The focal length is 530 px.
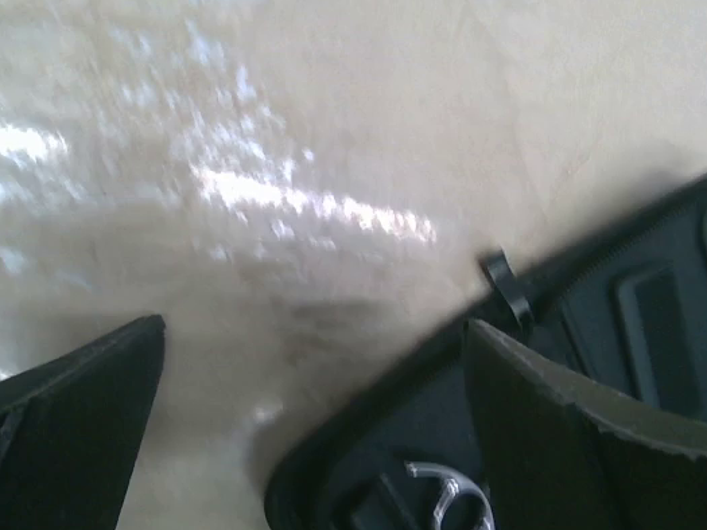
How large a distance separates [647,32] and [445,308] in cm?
14.0

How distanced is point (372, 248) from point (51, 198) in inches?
3.75

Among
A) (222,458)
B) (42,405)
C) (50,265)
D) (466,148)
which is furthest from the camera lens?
(466,148)

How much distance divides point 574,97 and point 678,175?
64mm

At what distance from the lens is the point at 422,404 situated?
0.182m

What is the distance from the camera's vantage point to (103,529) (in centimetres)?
11.2

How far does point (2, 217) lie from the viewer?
0.134m

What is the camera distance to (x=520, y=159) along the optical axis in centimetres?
19.2

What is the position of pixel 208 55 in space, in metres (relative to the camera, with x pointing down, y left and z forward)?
(-0.061, 0.042, 0.149)

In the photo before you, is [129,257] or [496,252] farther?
[496,252]

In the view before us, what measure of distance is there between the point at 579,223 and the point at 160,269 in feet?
0.508

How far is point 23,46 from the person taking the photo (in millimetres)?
131

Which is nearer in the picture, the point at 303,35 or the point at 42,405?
the point at 42,405

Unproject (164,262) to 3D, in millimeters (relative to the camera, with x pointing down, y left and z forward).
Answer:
(-1, 55, 150)

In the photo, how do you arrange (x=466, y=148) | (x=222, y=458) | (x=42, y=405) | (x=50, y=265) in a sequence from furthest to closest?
(x=466, y=148), (x=222, y=458), (x=50, y=265), (x=42, y=405)

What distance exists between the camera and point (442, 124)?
179 mm

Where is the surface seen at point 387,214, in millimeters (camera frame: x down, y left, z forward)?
(-17, -11, 175)

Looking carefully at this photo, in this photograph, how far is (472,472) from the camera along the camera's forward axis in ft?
0.614

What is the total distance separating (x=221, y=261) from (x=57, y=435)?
7.2 centimetres

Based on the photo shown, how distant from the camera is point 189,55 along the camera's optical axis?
0.482 ft

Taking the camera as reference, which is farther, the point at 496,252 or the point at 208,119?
the point at 496,252

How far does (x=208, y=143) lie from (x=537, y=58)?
124 mm

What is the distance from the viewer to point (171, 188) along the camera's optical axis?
149mm
